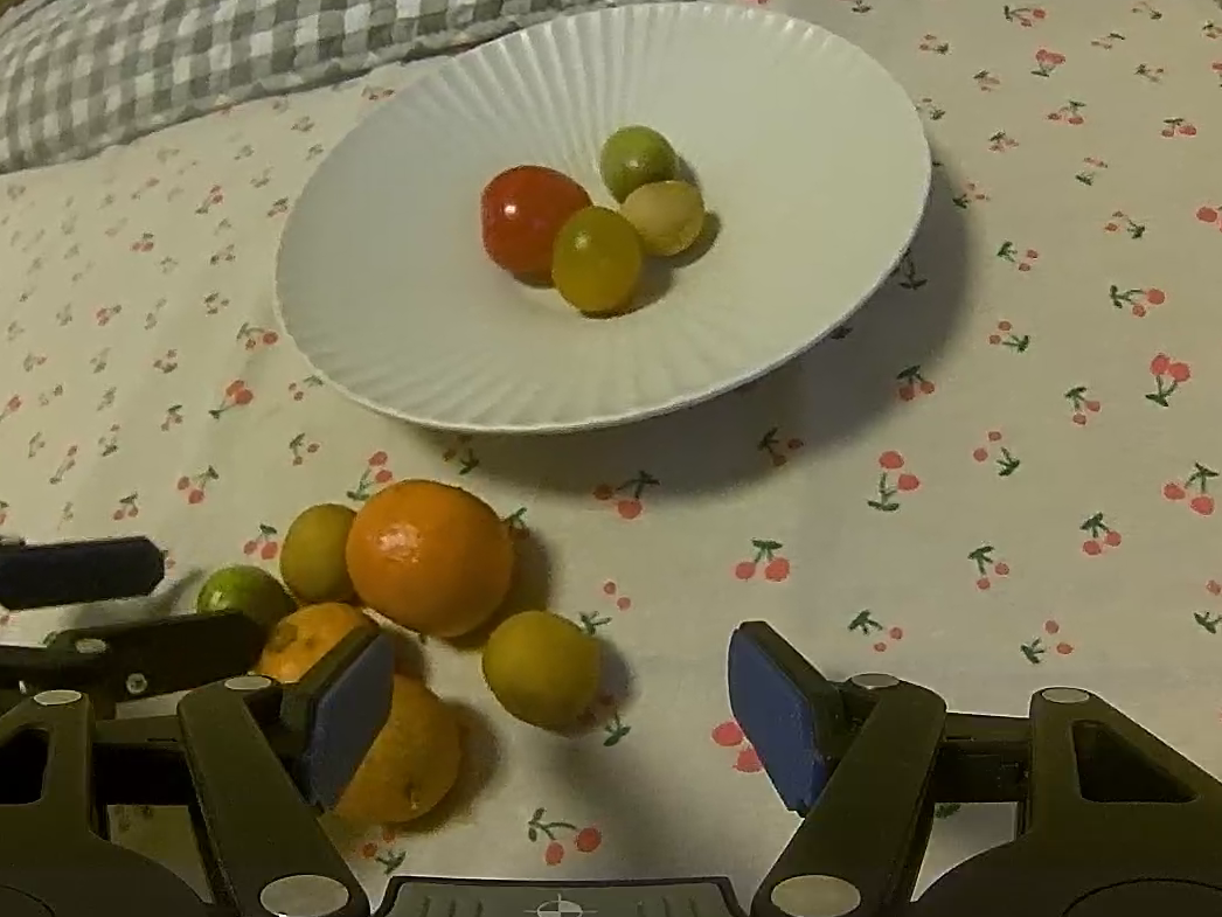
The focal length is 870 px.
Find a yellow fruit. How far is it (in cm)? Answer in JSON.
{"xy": [537, 660], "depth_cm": 19.0}
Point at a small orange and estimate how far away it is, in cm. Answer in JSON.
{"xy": [428, 555], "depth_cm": 20.1}
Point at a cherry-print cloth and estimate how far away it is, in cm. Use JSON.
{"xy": [1129, 439], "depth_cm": 19.6}
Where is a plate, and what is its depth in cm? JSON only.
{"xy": [804, 144], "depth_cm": 27.3}
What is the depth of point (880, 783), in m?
0.072
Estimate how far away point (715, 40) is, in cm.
30.4
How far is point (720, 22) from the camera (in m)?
0.305
